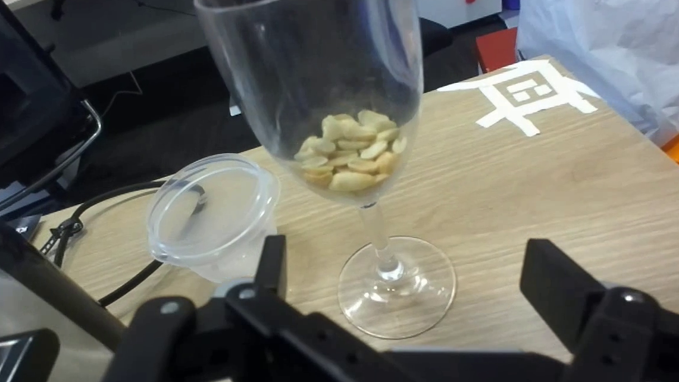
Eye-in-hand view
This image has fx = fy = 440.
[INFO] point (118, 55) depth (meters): 2.80
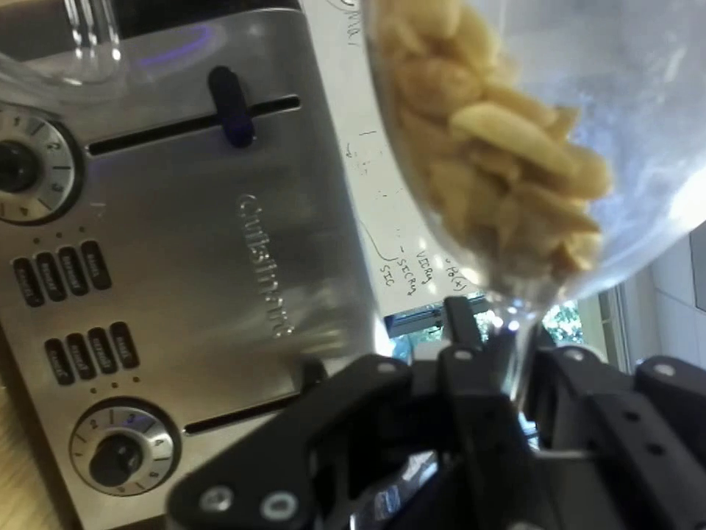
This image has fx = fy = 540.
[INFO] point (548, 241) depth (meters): 0.11
